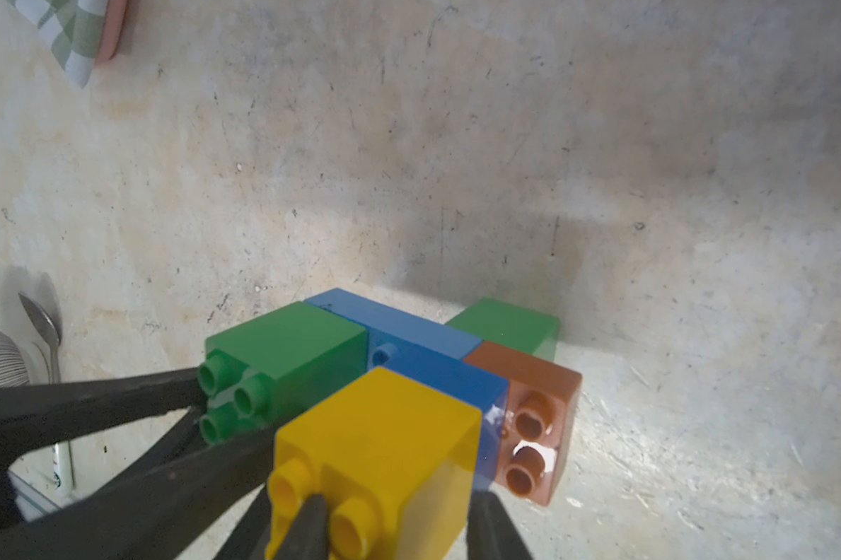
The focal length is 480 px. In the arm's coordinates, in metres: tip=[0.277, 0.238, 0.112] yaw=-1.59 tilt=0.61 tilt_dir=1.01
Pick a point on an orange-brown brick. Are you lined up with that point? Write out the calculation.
Orange-brown brick: pixel (544, 386)
Where the gripper would land if it went straight down: (410, 503)
Error right in the image ≈ 0.015 m
Error up in the image ≈ 0.010 m
Image right, in the arm's axes = (cos(yaw), sin(yaw)) = (cos(-1.59), sin(-1.59)) = (-0.019, -1.000)
Image up, in the arm's axes = (-sin(yaw), cos(yaw)) = (1.000, -0.019)
Move = error right × image right + error up × image up = 0.015 × (-0.019, -1.000) + 0.010 × (1.000, -0.019) = (0.010, -0.015) m
New position = tip + move = (0.277, 0.238) + (0.010, -0.015) = (0.287, 0.223) m
Length of the move = √(0.010² + (-0.015)²) = 0.018 m
Lined up (within 0.02 m)? 0.018 < 0.02, so yes
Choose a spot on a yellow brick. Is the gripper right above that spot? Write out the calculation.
Yellow brick: pixel (380, 447)
Where the gripper would land if it went straight down: (410, 503)
Error right in the image ≈ -0.004 m
Error up in the image ≈ 0.013 m
Image right, in the arm's axes = (cos(yaw), sin(yaw)) = (cos(-1.59), sin(-1.59)) = (-0.019, -1.000)
Image up, in the arm's axes = (-sin(yaw), cos(yaw)) = (1.000, -0.019)
Move = error right × image right + error up × image up = -0.004 × (-0.019, -1.000) + 0.013 × (1.000, -0.019) = (0.013, 0.004) m
New position = tip + move = (0.277, 0.238) + (0.013, 0.004) = (0.290, 0.242) m
Length of the move = √(0.013² + 0.004²) = 0.014 m
Lined up (within 0.02 m)? 0.014 < 0.02, so yes
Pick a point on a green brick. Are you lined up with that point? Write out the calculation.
Green brick: pixel (295, 353)
Where the gripper would land if it went straight down: (410, 503)
Error right in the image ≈ -0.042 m
Error up in the image ≈ 0.016 m
Image right, in the arm's axes = (cos(yaw), sin(yaw)) = (cos(-1.59), sin(-1.59)) = (-0.019, -1.000)
Image up, in the arm's axes = (-sin(yaw), cos(yaw)) = (1.000, -0.019)
Move = error right × image right + error up × image up = -0.042 × (-0.019, -1.000) + 0.016 × (1.000, -0.019) = (0.017, 0.042) m
New position = tip + move = (0.277, 0.238) + (0.017, 0.042) = (0.294, 0.280) m
Length of the move = √(0.017² + 0.042²) = 0.045 m
Lined up (within 0.02 m)? 0.045 ≥ 0.02, so no
